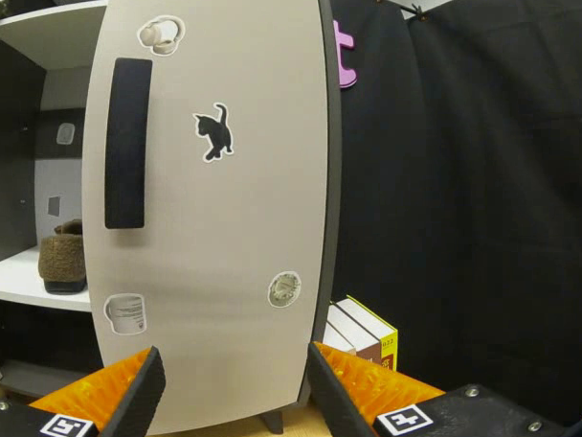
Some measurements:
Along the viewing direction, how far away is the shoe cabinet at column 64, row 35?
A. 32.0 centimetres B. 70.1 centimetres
A
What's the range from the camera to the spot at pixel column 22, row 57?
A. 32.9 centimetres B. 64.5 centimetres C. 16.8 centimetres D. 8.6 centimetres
A
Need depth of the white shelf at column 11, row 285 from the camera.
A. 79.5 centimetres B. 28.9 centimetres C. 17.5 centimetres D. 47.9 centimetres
B
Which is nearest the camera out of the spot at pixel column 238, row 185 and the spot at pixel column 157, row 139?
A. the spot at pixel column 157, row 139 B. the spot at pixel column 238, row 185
A
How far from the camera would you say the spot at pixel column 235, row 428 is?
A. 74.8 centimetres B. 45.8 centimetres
B
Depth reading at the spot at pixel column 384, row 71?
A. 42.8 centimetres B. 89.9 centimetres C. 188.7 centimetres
B
